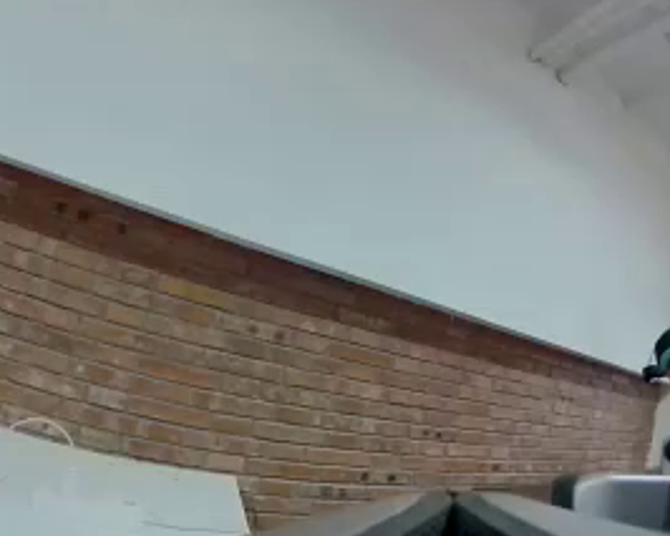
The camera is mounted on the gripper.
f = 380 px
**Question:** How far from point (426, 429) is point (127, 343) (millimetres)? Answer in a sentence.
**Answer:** The distance separating point (127, 343) and point (426, 429) is roughly 1043 millimetres.

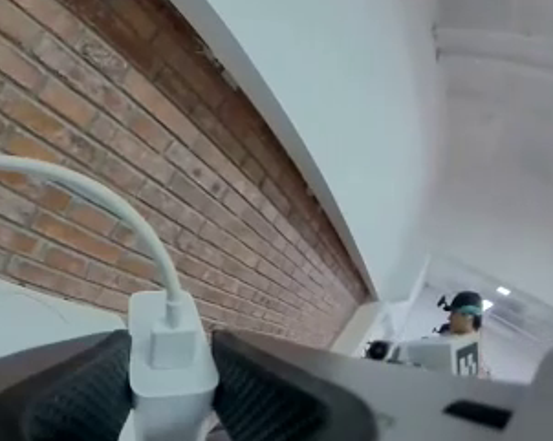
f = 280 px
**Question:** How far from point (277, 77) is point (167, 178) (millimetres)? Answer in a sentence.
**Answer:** The distance separating point (167, 178) and point (277, 77) is roughly 355 millimetres.

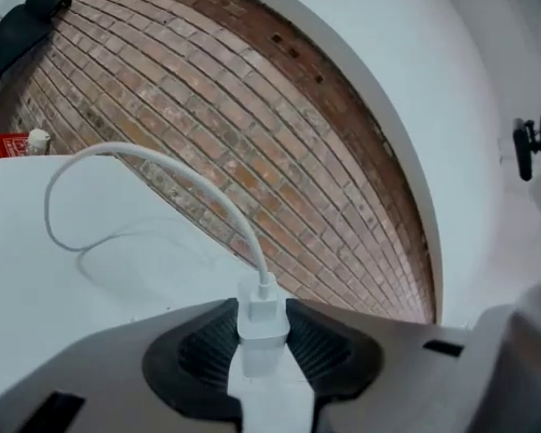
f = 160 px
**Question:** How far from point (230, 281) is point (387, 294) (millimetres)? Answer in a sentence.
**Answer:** The distance separating point (387, 294) and point (230, 281) is roughly 971 millimetres.

